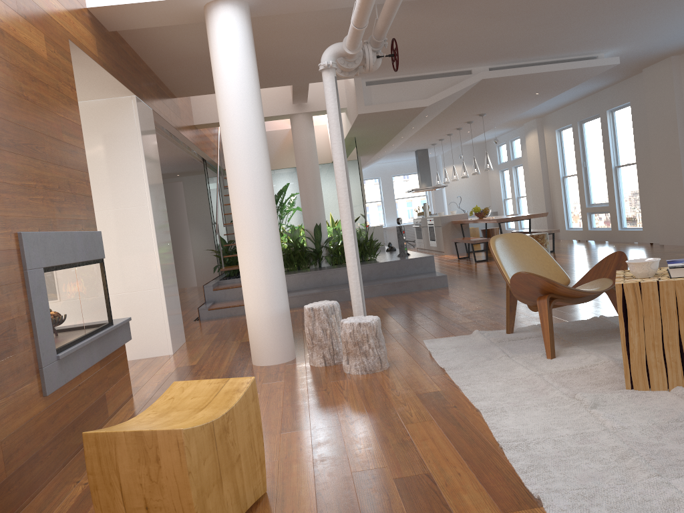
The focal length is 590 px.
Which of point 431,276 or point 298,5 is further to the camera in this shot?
point 431,276

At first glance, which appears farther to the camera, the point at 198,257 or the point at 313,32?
the point at 198,257

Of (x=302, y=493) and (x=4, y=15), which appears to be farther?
(x=4, y=15)

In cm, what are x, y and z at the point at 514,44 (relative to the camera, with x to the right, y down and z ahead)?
(194, -239, 667)

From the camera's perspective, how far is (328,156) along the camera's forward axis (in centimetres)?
1270

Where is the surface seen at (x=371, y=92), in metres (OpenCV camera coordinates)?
(0.37, -2.06, 7.46)

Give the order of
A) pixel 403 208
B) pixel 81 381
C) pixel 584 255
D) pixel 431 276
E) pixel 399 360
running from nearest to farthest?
pixel 81 381, pixel 399 360, pixel 431 276, pixel 584 255, pixel 403 208

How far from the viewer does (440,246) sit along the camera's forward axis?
12929 millimetres

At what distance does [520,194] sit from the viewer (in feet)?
49.8

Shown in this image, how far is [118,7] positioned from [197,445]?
135 inches

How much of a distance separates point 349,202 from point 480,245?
10.3 m

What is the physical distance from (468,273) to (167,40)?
528cm

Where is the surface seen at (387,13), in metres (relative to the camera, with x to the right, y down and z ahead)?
(0.32, -1.72, 4.19)

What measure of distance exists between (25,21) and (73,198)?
926 millimetres

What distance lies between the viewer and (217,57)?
4208 mm

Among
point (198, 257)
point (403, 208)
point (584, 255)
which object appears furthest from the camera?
point (403, 208)

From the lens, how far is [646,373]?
2.73 meters

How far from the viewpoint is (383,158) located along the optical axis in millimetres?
15780

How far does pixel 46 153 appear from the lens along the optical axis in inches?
119

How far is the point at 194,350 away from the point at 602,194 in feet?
28.6

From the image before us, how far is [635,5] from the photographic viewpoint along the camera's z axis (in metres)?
5.81

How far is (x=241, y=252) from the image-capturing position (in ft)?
14.1

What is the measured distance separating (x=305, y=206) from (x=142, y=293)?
369 centimetres
